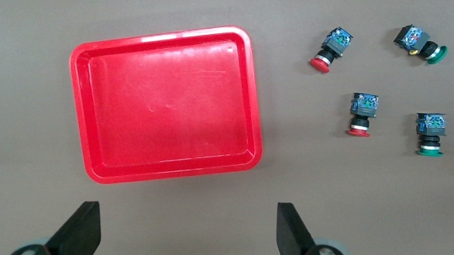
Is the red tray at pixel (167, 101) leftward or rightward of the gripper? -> left
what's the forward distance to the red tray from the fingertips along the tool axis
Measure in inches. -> about 16.2in
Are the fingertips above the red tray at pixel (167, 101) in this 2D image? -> no
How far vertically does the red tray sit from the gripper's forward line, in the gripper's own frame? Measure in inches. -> up 0.6in
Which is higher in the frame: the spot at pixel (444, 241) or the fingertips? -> the fingertips
